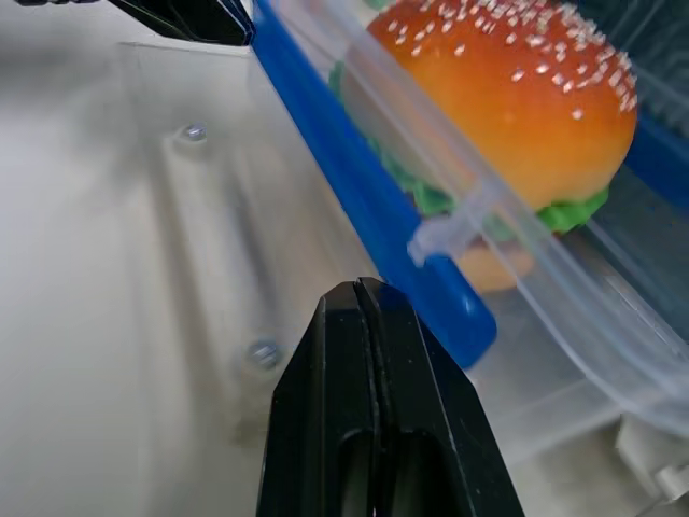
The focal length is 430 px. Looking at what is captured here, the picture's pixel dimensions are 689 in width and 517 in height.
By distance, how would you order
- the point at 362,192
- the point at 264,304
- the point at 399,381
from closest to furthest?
the point at 399,381 → the point at 362,192 → the point at 264,304

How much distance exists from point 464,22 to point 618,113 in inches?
2.15

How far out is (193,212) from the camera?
187 millimetres

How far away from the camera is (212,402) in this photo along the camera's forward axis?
0.444 ft

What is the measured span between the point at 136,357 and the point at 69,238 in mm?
60

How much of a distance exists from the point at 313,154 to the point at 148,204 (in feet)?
0.303

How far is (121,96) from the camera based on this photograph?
22.8 centimetres

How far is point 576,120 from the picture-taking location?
123 millimetres

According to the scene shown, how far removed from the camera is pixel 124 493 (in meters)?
0.114

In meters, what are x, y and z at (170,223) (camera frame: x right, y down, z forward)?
(-0.071, -0.014, 0.181)

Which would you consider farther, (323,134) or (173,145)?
(173,145)

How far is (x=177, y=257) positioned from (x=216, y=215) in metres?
0.029

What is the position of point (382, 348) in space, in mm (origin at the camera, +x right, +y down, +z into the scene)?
(7, 14, 66)

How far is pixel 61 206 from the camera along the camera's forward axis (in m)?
0.172

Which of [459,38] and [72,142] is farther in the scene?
[72,142]

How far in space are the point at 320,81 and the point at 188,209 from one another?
0.089 m

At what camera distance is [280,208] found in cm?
20.3

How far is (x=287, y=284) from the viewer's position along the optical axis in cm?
17.4

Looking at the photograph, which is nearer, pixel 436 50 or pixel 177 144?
pixel 436 50

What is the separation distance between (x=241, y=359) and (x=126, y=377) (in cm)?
3.6

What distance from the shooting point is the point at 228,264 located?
0.569 ft

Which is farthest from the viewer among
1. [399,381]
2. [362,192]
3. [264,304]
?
[264,304]

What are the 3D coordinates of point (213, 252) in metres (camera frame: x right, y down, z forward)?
(-0.051, -0.002, 0.176)
